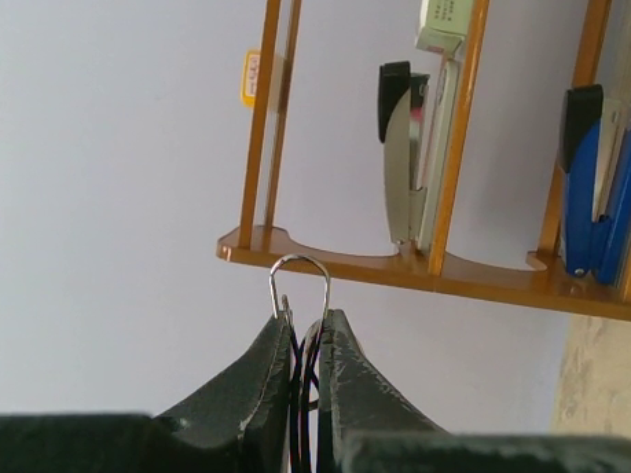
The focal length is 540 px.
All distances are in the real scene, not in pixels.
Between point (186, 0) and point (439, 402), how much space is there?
19.34 inches

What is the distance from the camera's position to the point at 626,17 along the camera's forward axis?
454 millimetres

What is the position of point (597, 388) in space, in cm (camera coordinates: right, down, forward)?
(22.9, 12.3, 42.2)

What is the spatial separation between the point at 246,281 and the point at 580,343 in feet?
1.079

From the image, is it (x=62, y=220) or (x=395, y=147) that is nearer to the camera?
(x=395, y=147)

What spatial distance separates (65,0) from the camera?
0.553 metres

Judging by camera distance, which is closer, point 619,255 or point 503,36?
point 619,255

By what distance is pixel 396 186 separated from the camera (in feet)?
1.404

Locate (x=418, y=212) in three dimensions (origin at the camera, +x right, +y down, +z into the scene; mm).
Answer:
(84, -19, 429)

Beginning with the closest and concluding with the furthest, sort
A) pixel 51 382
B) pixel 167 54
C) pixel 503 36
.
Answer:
pixel 503 36 < pixel 167 54 < pixel 51 382

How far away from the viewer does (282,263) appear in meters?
0.366

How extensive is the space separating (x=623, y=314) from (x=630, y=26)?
259 millimetres

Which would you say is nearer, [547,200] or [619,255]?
[619,255]

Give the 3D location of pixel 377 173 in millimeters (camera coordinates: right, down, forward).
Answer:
(64, -64, 547)

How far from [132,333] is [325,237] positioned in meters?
0.231

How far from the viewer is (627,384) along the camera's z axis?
1.241ft

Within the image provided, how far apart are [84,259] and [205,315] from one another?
5.57 inches

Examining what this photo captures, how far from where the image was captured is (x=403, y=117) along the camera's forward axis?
1.377ft

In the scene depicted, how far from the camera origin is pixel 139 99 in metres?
0.558

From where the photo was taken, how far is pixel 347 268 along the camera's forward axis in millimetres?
361

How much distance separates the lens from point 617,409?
38.6 centimetres

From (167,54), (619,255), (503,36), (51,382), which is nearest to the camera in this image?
(619,255)

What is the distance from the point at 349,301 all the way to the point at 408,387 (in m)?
0.110
